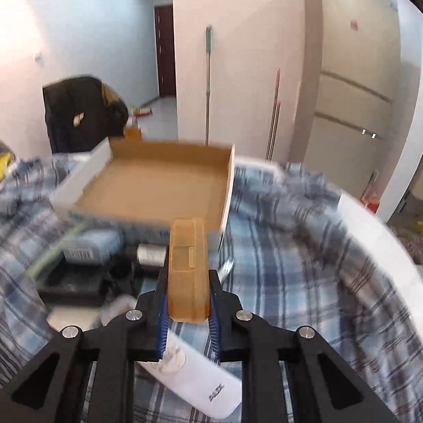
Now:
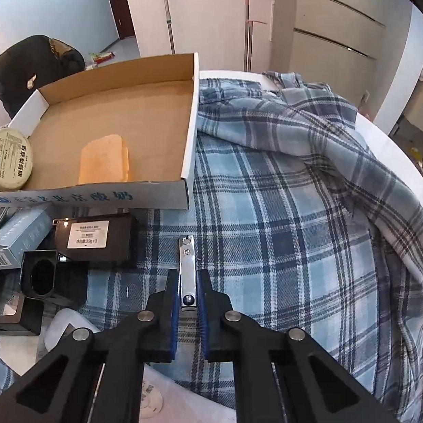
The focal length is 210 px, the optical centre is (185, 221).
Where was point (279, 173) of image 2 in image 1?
[275, 238]
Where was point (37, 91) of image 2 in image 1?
[107, 144]
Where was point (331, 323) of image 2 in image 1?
hidden
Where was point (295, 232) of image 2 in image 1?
[280, 274]
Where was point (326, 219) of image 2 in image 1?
[303, 269]
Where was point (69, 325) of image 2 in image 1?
[127, 304]
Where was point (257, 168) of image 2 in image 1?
[261, 234]
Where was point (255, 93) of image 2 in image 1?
[268, 181]
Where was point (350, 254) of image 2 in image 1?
[318, 291]
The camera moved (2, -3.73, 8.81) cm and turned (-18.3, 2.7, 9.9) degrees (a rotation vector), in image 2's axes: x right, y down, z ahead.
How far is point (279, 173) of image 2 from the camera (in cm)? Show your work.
Match in image 1: (275, 238)
Lens distortion: too large to triangulate
Depth by eye ≈ 16.2 cm
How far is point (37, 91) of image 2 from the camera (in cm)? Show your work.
Match in image 1: (107, 144)
Lens distortion: too large to triangulate
Depth by eye ≈ 20.8 cm
